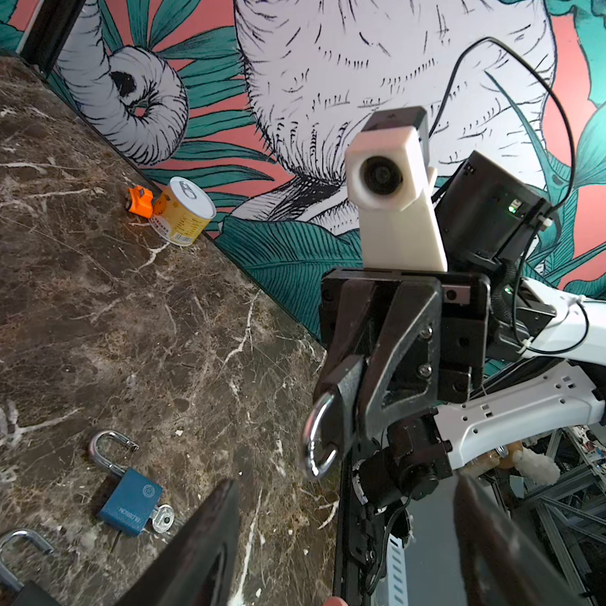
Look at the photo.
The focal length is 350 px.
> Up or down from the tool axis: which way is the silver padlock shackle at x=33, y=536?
Down.
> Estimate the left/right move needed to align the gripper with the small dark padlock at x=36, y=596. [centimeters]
Left 18.6cm.
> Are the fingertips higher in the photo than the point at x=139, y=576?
Yes.
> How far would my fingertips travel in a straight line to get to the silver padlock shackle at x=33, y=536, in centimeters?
26.6cm.
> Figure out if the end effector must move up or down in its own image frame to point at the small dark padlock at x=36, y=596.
Down.
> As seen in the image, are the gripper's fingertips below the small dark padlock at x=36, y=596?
No.
